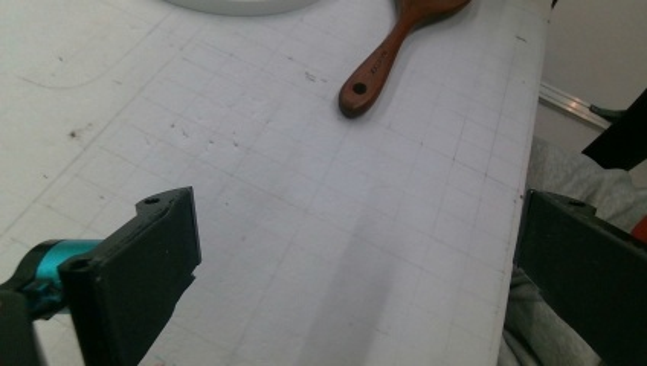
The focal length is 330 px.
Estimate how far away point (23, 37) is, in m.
0.21
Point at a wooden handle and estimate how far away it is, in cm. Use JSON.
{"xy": [360, 90], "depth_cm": 22.3}
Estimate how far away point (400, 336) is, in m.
0.17
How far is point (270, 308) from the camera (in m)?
0.16
